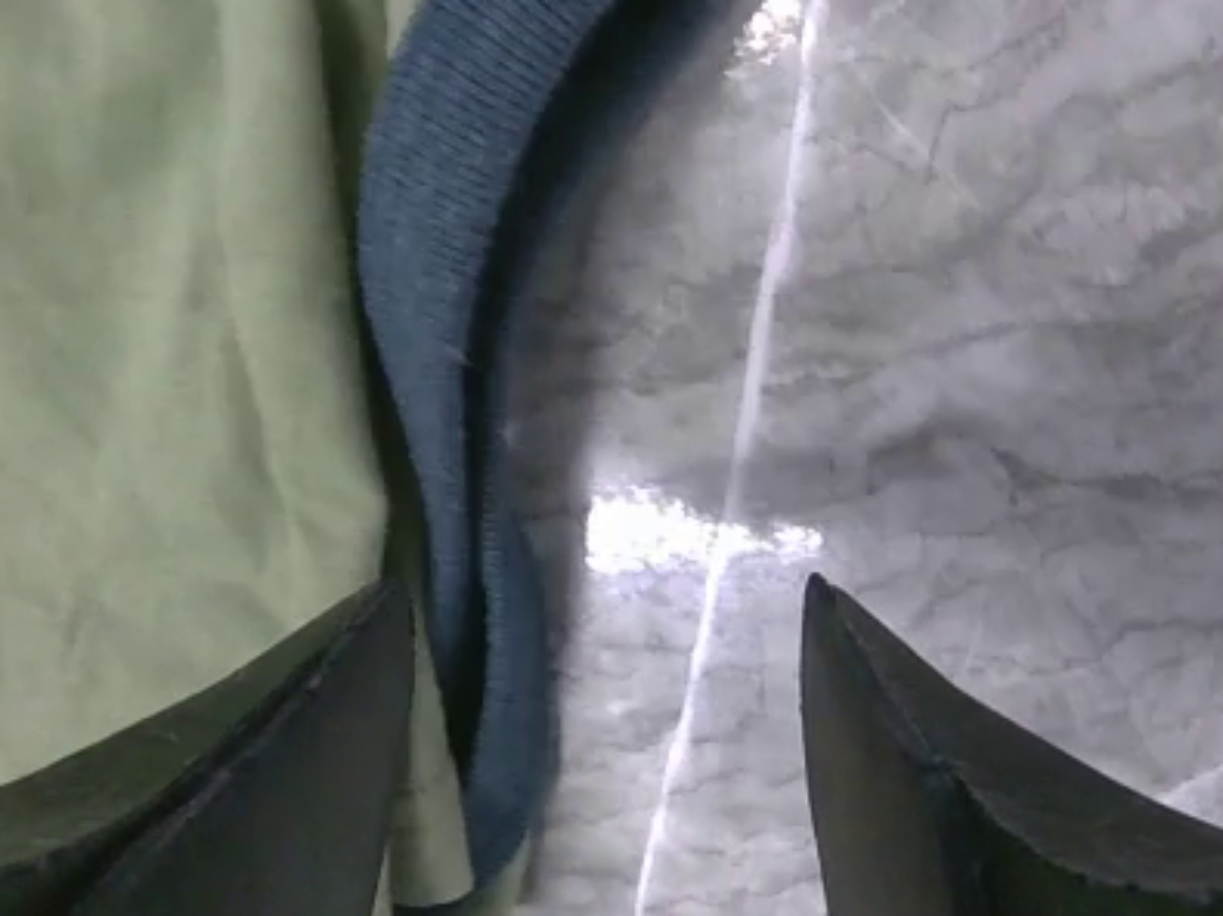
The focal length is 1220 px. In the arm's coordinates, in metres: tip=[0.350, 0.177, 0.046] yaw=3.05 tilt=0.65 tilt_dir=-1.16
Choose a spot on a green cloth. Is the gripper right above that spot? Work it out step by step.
Green cloth: pixel (17, 20)
Spot straight below the gripper: (685, 527)
Gap right in the picture ≈ -0.080 m
Gap up in the picture ≈ 0.070 m
Picture right, in the arm's axes = (cos(yaw), sin(yaw)) = (cos(3.05), sin(3.05)) = (-0.996, 0.091)
Picture up, in the arm's axes = (-sin(yaw), cos(yaw)) = (-0.091, -0.996)
Move = gap right × picture right + gap up × picture up = -0.080 × (-0.996, 0.091) + 0.070 × (-0.091, -0.996) = (0.073, -0.077) m
Target = tip + move = (0.350, 0.177) + (0.073, -0.077) = (0.423, 0.100) m
Distance to move = √(0.073² + (-0.077)²) = 0.106 m
Lined up (within 0.02 m)? 0.106 ≥ 0.02, so no
